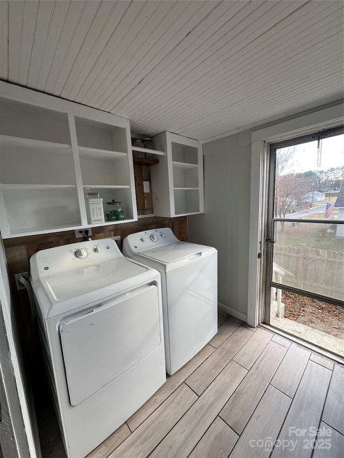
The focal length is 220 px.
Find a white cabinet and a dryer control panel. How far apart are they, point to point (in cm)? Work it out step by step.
White cabinet: pixel (177, 177), depth: about 221.1 cm
Dryer control panel: pixel (73, 256), depth: about 143.6 cm
Offset across the image: about 99.5 cm
Depth offset = 221.1 - 143.6 = 77.5 cm
Distance = sqrt(offset across the image^2 + depth offset^2) = sqrt(99.5^2 + 77.5^2) = 126.1 cm
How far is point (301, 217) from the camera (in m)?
1.657
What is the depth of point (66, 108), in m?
1.295
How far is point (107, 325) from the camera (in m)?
1.125
